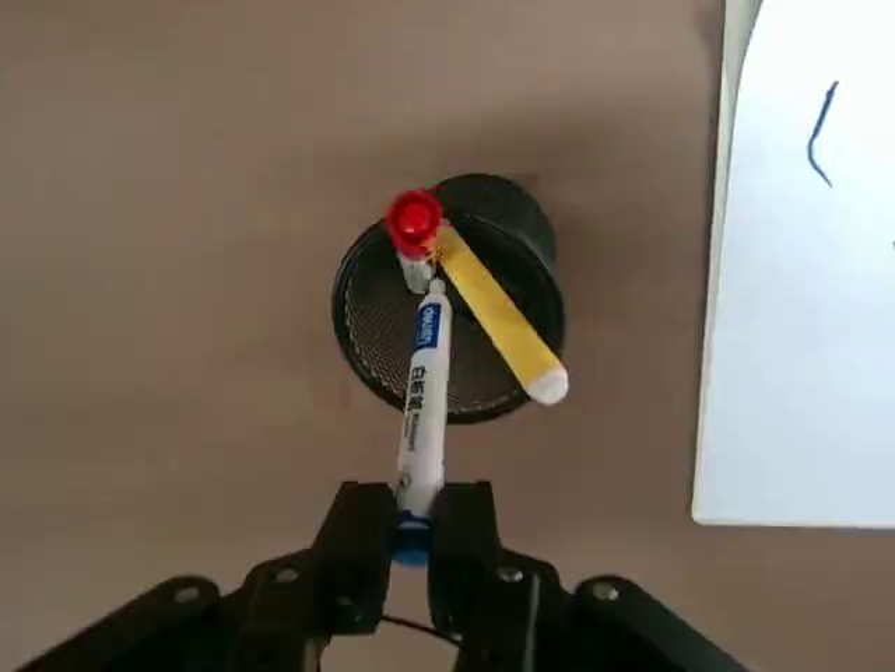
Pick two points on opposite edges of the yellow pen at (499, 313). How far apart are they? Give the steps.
Real size: about 1.5 cm
Endpoints: (481, 326), (514, 304)
Size in the image = sqrt((514 - 481)^2 + (326 - 304)^2) = 40 px
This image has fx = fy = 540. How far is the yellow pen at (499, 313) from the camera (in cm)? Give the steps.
Depth = focal length * real size / size in the image = 540 * 1.5 / 40 = 20.2 cm
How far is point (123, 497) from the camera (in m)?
0.419
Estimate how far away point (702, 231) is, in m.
0.264
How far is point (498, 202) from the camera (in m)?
0.239
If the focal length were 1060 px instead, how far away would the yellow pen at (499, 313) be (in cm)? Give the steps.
Depth = focal length * real size / size in the image = 1060 * 1.5 / 40 = 39.8 cm
